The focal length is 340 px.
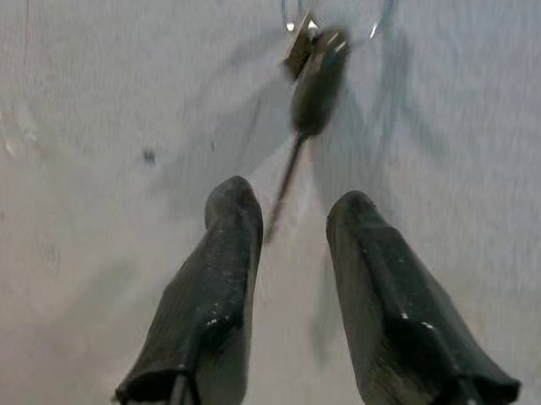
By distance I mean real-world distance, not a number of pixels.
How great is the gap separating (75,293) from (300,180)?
20.7 cm

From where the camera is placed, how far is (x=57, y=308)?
0.897 feet

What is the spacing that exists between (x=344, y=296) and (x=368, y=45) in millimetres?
85

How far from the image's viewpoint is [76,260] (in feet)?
0.790

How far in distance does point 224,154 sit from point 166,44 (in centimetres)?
5.6

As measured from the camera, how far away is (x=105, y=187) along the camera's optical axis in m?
0.203

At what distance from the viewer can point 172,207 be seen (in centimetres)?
18.2

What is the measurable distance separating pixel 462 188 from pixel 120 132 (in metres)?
0.164

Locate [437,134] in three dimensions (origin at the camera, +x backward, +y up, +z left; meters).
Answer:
(-0.116, 0.022, -0.057)

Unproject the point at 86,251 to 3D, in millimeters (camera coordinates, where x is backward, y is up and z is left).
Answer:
(-231, -35, 123)

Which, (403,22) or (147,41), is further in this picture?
(147,41)

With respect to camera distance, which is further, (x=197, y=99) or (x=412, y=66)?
(x=197, y=99)

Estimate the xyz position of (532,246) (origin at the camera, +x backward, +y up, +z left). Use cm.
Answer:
(-11.3, -1.6, -8.7)

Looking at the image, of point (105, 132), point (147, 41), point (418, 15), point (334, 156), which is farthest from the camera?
point (105, 132)

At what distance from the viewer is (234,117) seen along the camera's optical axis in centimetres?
15.0

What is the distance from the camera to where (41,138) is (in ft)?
0.717

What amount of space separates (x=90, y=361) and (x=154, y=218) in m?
0.165

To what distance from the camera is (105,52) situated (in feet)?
0.566

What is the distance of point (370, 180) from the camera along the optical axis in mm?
131

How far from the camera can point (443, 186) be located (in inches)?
4.72

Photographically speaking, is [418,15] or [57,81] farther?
[57,81]

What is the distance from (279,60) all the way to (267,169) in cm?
4.4

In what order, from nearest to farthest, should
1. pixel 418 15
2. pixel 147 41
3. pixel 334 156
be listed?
pixel 418 15 → pixel 334 156 → pixel 147 41
